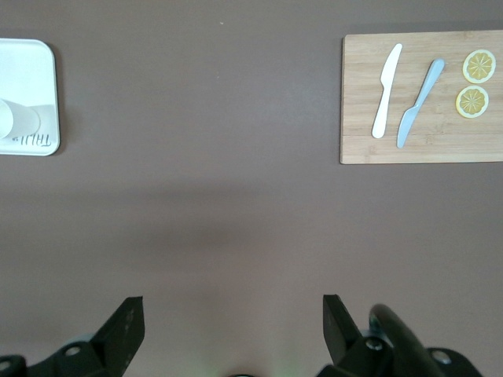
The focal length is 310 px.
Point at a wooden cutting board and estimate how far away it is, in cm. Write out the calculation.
Position in the image: (442, 137)
Edge pixels: (420, 33), (422, 162)
Span in pixels = √((422 - 420)² + (162 - 33)²) = 129 px
Actual span ≈ 23.9 cm
Depth = focal length × actual span / span in pixels = 310 × 23.9 / 129 = 57.4 cm
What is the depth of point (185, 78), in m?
0.588
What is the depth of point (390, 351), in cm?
9.8
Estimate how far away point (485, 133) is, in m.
0.580
